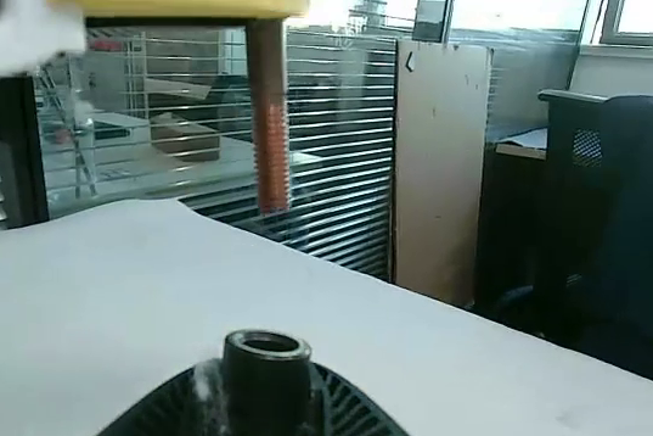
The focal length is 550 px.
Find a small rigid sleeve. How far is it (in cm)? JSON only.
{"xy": [260, 412], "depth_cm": 12.1}
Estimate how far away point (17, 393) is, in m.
0.341
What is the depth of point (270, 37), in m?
0.128
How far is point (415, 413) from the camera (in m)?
0.355
